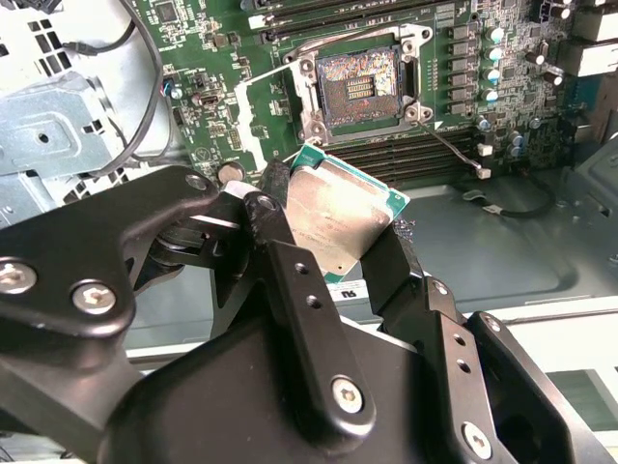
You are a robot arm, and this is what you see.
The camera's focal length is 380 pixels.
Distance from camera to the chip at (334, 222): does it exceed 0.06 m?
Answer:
yes
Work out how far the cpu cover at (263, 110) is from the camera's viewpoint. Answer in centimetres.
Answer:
29.0 cm
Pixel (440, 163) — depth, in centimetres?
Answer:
31.0 cm
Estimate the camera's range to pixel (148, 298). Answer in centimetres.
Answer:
27.5 cm
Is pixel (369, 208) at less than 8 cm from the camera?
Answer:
no
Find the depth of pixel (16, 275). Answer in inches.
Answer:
2.4 in
